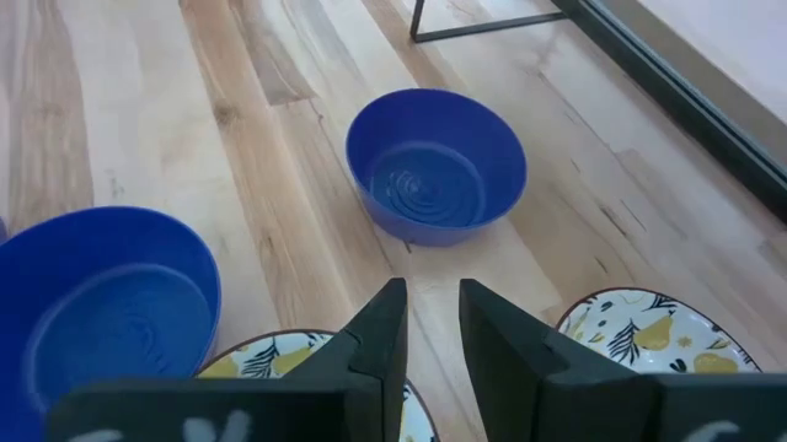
Forward gap along the approach axis between gripper tips and the pear-print bowl seen at (630,323)? Report lengths in centimetres. No need to be exact. Answer: Roughly 9 cm.
Do you know how far the fingertips are from the blue bowl seen at (435,154)? Report lengths in centimetres. No need to be exact. Answer: It's 21 cm.
What is the lateral distance, with direction, from the gripper tips to the pear-print bowl seen at (630,323)? Report lengths in centimetres. No need to be exact. Answer: About 12 cm to the right, I think.
